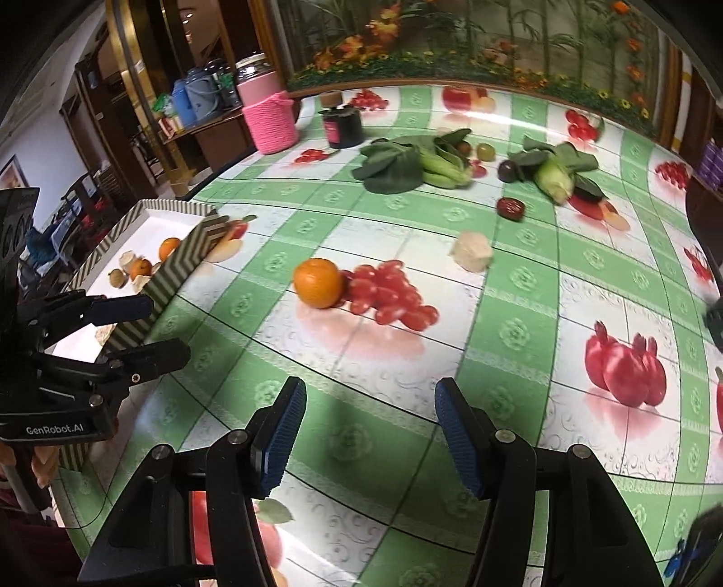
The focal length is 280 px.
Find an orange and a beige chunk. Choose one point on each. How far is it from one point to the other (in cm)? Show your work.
Orange: at (317, 278), depth ≈ 17.0 cm
Beige chunk: at (470, 253), depth ≈ 17.9 cm
Gap in the image plane ≈ 10.3 cm
Depth gap = 17.9 - 17.0 = 0.9 cm
Straight-line distance = √(gap in the image plane² + depth gap²) = √(10.3² + 0.9²) = 10.3 cm
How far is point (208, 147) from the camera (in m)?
1.231
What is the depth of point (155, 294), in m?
0.204
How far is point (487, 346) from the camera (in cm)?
15.6
